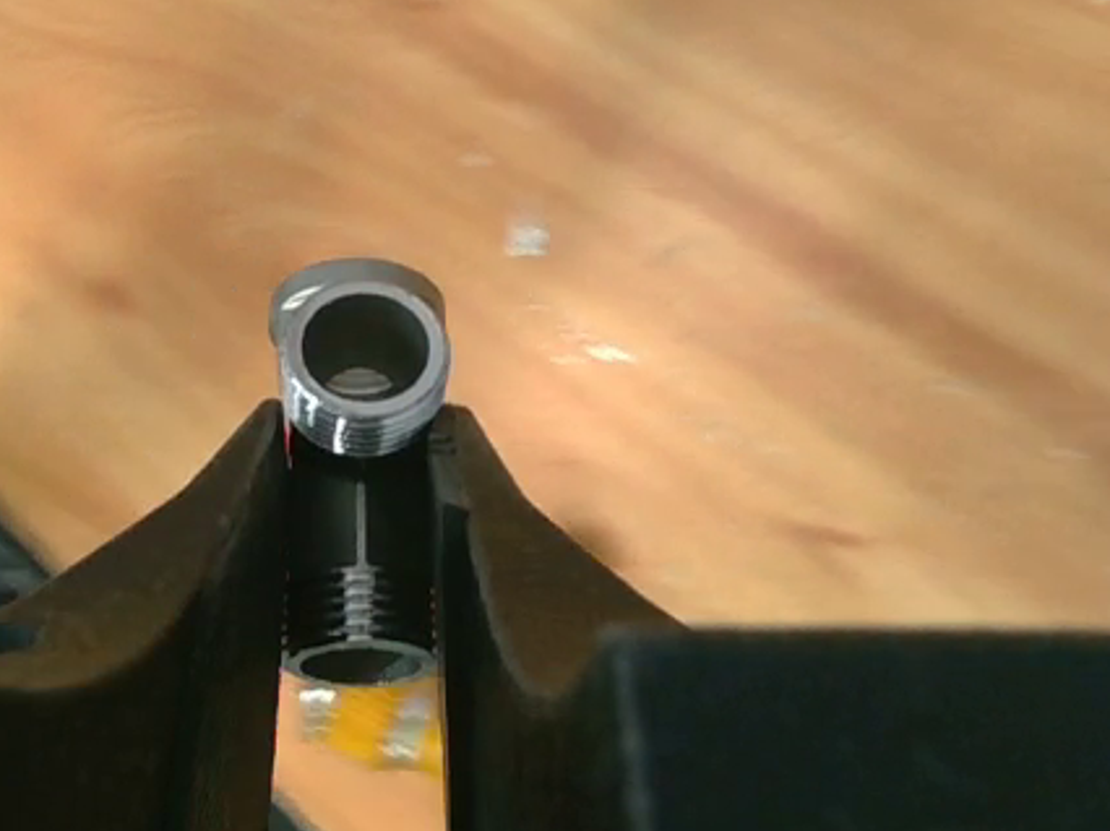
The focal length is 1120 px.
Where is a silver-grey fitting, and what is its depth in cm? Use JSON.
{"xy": [358, 332], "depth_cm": 14.6}
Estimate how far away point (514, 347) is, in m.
0.335
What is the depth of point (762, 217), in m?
0.293
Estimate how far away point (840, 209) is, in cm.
28.2
